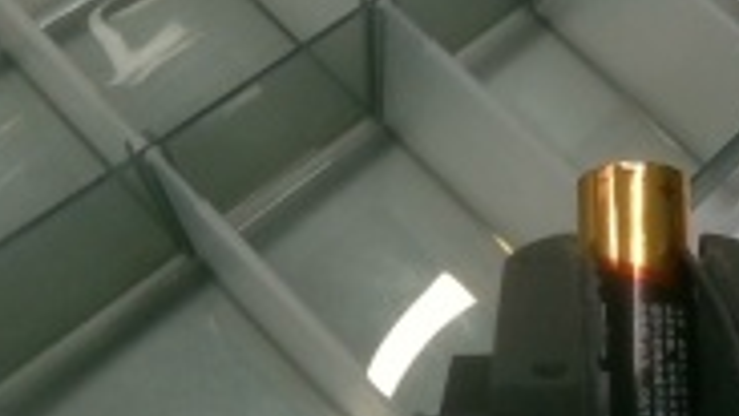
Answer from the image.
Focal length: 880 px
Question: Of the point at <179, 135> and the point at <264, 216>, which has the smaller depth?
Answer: The point at <179, 135>.

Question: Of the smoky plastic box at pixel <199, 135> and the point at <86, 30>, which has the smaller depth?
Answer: The smoky plastic box at pixel <199, 135>.

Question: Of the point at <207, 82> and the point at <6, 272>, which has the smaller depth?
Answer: The point at <6, 272>.

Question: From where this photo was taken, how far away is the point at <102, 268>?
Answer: 16.6 cm.

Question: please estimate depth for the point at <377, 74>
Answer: 18.0 cm.

